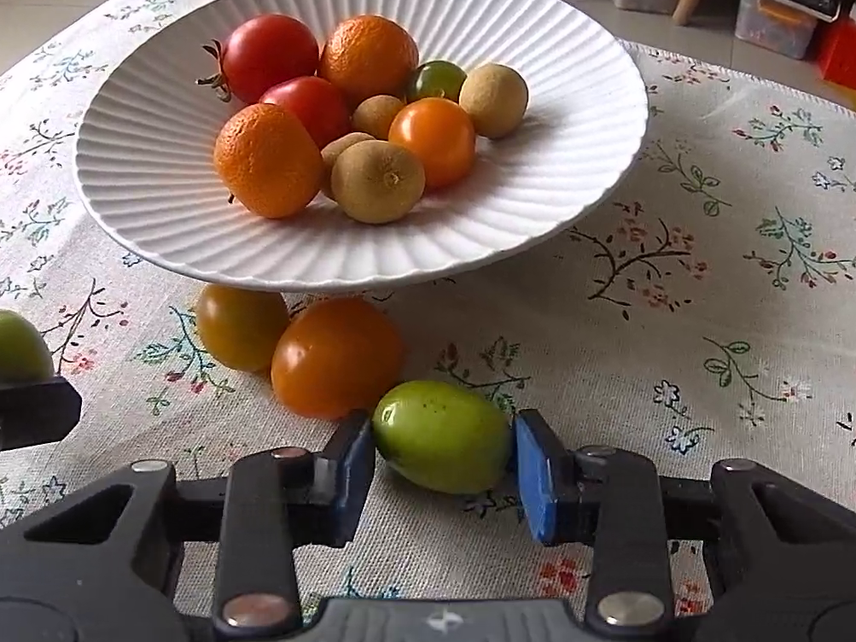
Tell me the distance from the camera to the orange fruit at pixel column 269, row 160. Answer in a sentence.
The orange fruit at pixel column 269, row 160 sits 177 mm from the camera.
How wide is the orange fruit at pixel column 269, row 160, for grasping purposes? Answer in a sentence.
The real-world width of the orange fruit at pixel column 269, row 160 is close to 29 mm.
Which object has the greater depth, the white ribbed bowl or the orange-red tomato at pixel column 340, row 353? Answer in a sentence.
Given the white ribbed bowl and the orange-red tomato at pixel column 340, row 353, the farther one from the lens is the white ribbed bowl.
